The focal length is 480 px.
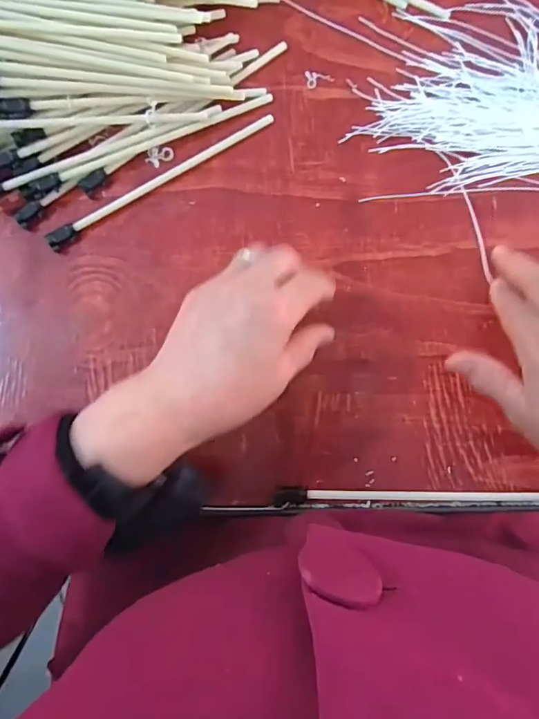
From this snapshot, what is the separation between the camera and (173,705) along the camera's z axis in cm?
16.6

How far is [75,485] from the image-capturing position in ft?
0.779

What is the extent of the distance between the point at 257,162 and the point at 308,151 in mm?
42

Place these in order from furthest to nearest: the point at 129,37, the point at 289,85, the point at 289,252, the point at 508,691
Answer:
the point at 289,85
the point at 129,37
the point at 289,252
the point at 508,691

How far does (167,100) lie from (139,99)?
0.021 metres

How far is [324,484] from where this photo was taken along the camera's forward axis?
0.350m

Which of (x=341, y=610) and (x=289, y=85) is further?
(x=289, y=85)

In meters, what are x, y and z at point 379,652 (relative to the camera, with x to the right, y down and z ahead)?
(0.039, 0.105, 0.172)

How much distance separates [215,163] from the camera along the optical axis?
0.380 metres

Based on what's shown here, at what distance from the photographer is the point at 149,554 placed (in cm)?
31.5

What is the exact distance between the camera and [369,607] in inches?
7.82

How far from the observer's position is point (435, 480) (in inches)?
13.76

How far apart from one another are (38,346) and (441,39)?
1.311 feet

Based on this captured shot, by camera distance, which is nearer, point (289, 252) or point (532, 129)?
point (289, 252)

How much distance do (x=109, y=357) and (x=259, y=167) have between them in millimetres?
188

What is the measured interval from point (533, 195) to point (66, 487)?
38.1 centimetres

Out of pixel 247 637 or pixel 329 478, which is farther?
pixel 329 478

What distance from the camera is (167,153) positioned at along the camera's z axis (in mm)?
379

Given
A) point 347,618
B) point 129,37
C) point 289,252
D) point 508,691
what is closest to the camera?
point 508,691

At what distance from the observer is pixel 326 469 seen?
1.153ft

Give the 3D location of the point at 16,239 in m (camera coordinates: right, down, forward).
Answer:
(-0.200, -0.095, 0.377)

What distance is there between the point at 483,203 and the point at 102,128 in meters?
0.303

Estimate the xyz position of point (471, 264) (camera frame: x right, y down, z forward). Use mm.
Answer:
(154, -72, 364)
